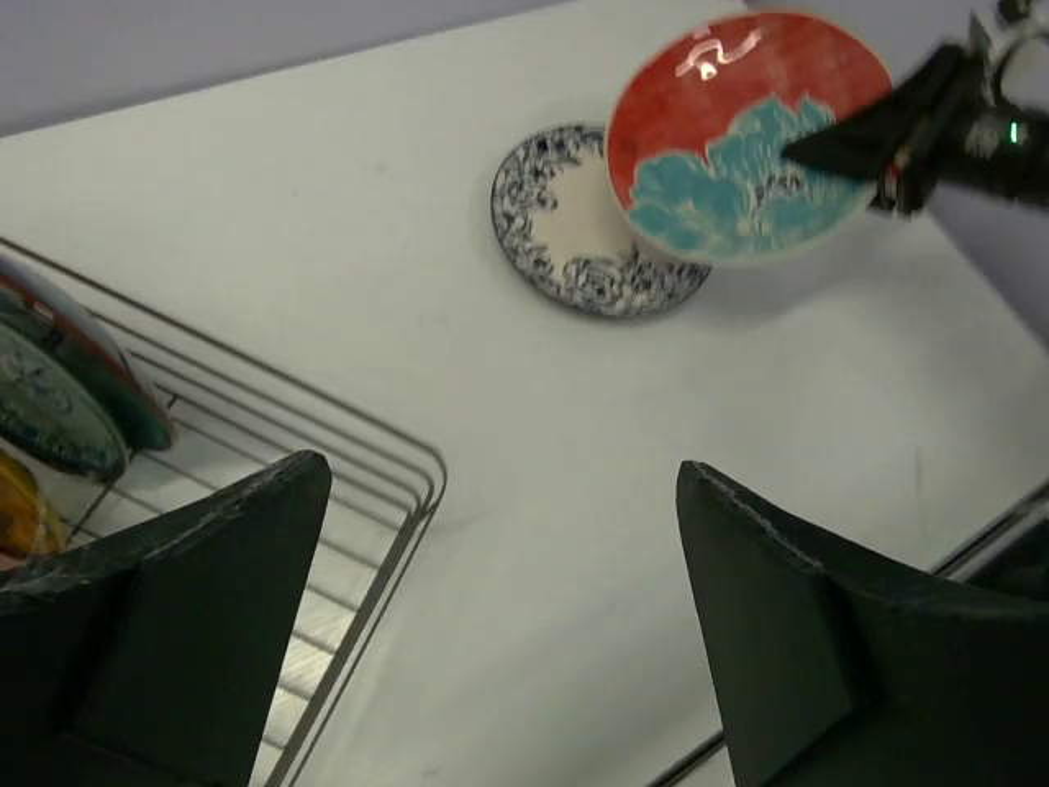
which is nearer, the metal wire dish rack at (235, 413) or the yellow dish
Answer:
The yellow dish, by the look of it.
